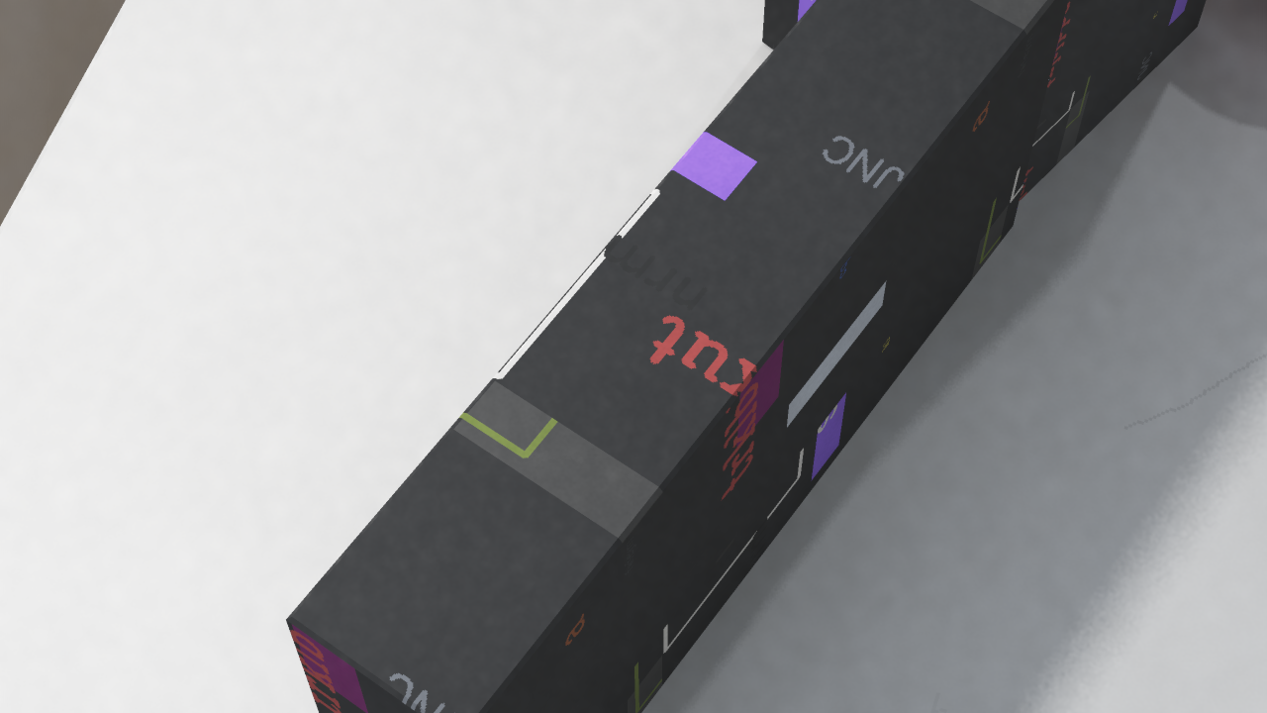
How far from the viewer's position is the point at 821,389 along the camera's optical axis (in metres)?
0.450

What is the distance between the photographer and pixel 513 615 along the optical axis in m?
0.381

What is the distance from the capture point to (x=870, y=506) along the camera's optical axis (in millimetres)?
490

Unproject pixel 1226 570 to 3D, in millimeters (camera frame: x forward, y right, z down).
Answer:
(482, 121, 44)

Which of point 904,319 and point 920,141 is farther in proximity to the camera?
point 904,319

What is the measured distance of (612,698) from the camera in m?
0.440

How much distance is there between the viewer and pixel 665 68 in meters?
0.545

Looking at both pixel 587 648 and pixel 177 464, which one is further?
pixel 177 464

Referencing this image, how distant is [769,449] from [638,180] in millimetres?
109

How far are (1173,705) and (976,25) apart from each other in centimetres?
14.1

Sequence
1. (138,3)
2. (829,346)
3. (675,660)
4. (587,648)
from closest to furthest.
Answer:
(587,648) → (829,346) → (675,660) → (138,3)

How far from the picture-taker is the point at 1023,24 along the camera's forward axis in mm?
438

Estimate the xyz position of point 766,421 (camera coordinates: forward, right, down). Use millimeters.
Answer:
(427, 24, 12)

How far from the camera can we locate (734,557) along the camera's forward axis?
46.4 centimetres

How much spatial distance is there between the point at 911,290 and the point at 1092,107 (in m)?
0.082

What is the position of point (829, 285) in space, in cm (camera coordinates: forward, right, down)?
(41.3, 3.5, -1.2)

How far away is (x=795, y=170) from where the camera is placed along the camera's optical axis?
0.422 m

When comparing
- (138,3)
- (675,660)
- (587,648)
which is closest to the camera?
(587,648)

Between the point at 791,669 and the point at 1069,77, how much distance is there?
0.137 meters

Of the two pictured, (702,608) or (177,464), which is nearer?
(702,608)

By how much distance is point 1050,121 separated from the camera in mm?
505

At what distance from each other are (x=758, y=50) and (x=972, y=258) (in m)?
0.079

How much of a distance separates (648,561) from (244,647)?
0.107m
